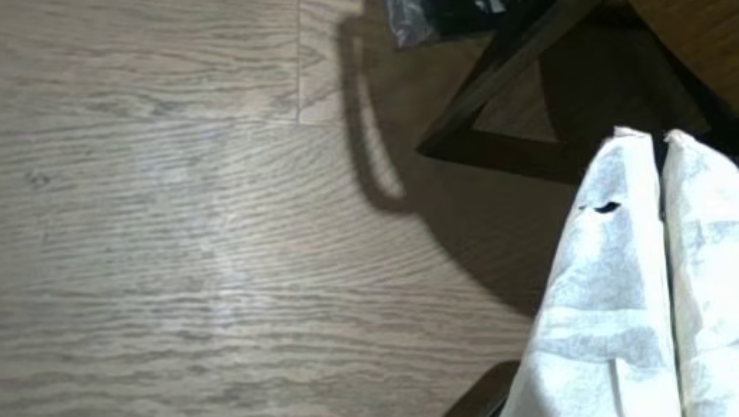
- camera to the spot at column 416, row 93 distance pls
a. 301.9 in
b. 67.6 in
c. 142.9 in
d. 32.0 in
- d.
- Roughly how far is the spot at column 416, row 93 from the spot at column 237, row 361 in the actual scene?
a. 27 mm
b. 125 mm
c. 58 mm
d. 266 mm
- d.
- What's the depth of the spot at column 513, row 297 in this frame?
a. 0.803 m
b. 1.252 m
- a.
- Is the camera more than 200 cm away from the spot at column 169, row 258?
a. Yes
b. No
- b.
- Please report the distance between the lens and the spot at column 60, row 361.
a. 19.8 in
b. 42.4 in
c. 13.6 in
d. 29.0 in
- d.
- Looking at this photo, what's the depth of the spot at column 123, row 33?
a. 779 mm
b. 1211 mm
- a.
